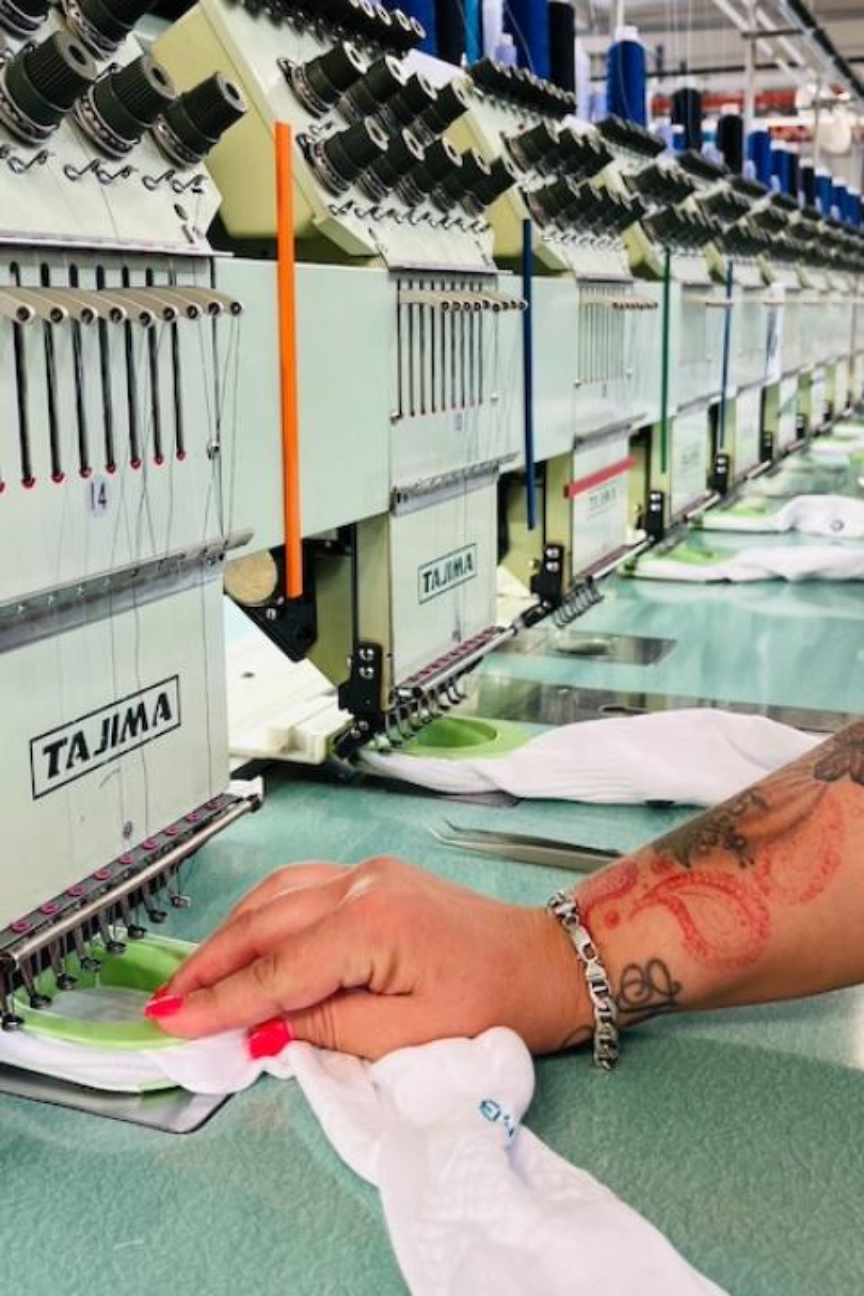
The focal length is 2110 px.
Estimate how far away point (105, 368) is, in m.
1.05
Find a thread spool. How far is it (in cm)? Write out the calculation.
Position in the image: (627, 78)
Edges: (623, 27), (630, 121)
Span in pixels = √((630 - 623)² + (121 - 27)²) = 94 px
Real span ≈ 10.4 cm
Distance from the camera = focal length · real span / span in pixels = 2110 · 10.4 / 94 = 233.4 cm
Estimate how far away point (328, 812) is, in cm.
139.5
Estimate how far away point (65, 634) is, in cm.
104.8
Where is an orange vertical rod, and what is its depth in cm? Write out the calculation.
Position in the image: (287, 357)
Edges: (283, 123), (294, 594)
Span in pixels = √((294 - 283)² + (594 - 123)²) = 471 px
Real span ≈ 27.7 cm
Distance from the camera = focal length · real span / span in pixels = 2110 · 27.7 / 471 = 124.1 cm
